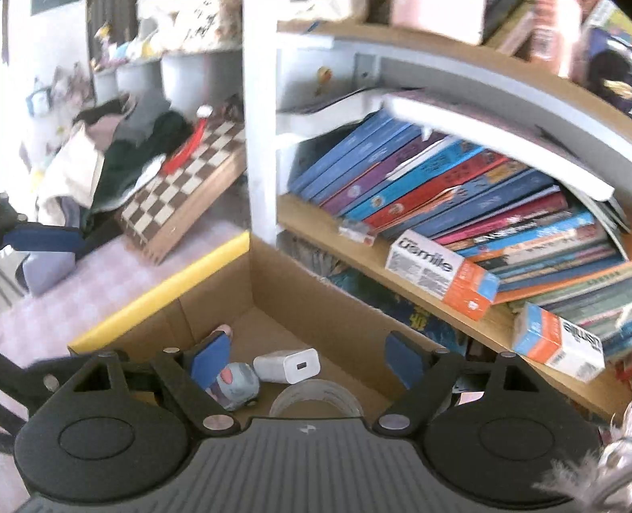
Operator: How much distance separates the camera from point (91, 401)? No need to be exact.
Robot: Point (91, 401) sits about 5 cm away.
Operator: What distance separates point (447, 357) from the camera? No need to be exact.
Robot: About 9 cm.
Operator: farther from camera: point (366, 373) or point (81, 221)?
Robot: Point (81, 221) is farther.
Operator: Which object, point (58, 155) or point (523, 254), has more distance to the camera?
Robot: Point (58, 155) is the more distant one.
